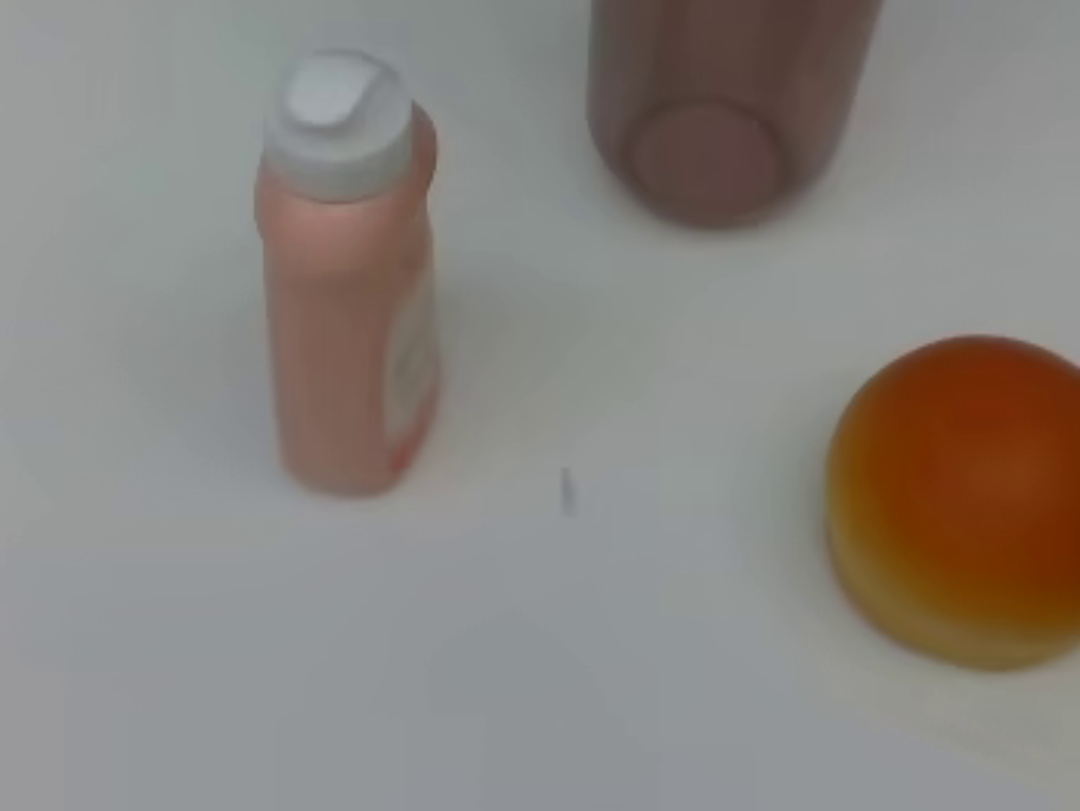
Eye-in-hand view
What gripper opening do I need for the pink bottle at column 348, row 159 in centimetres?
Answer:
~3.3 centimetres
